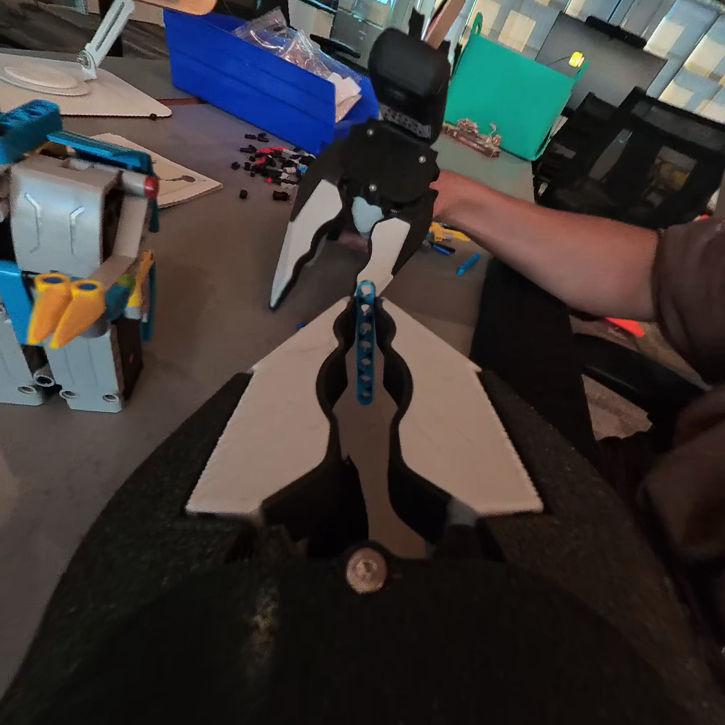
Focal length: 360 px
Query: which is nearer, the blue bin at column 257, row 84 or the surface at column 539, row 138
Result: the blue bin at column 257, row 84
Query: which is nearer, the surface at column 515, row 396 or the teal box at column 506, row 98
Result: the surface at column 515, row 396
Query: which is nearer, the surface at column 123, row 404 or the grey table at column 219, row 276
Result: the surface at column 123, row 404
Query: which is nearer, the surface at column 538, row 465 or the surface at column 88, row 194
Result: the surface at column 538, row 465
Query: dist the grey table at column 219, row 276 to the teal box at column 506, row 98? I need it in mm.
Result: about 1361 mm
